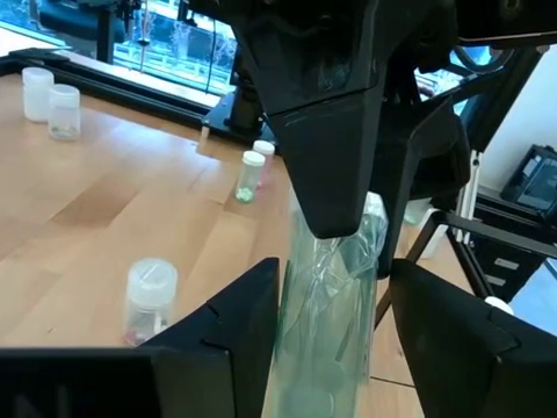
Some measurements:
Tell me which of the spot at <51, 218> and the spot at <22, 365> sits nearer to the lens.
the spot at <22, 365>
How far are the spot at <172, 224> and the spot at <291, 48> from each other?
about 0.330 m
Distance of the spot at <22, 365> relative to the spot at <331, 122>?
about 0.079 m
